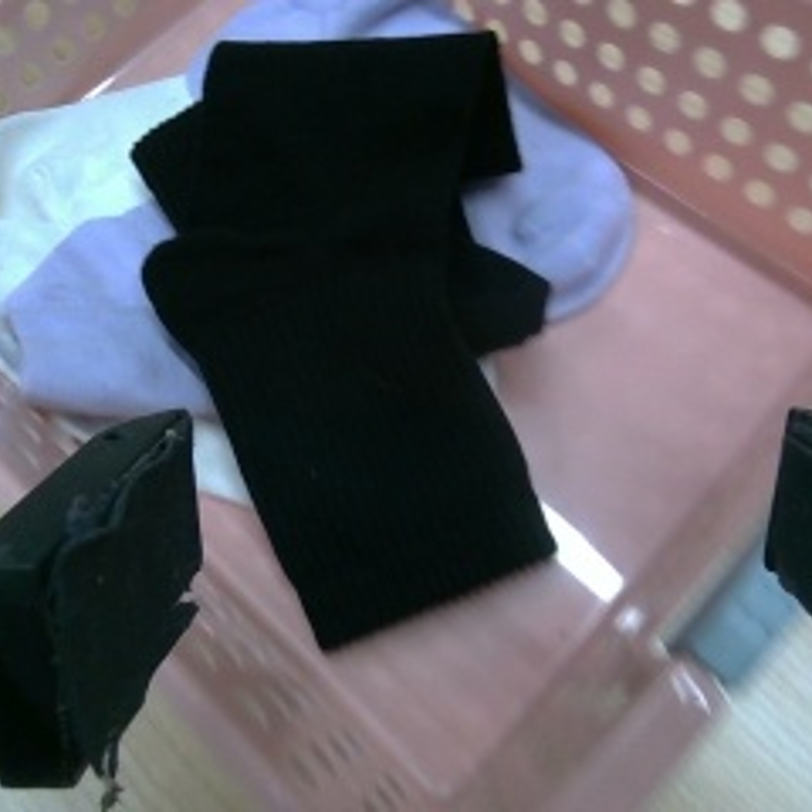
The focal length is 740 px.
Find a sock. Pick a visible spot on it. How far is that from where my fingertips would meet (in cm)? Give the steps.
Where the fingertips would meet: at (475, 461), depth ≈ 11.2 cm
Sock: at (296, 292), depth ≈ 21.2 cm
Ahead = object depth − fingertip depth = 21.2 − 11.2 = 10.0 cm
Right of the fingertips ≈ -4.4 cm
Down from the fingertips ≈ -4.1 cm
Straight-line distance = √(ahead² + right² + down²) = √(10.0² + (-4.4)² + (-4.1)²) = 11.7 cm
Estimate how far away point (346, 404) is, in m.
0.21
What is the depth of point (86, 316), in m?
0.22
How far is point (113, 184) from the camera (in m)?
0.26
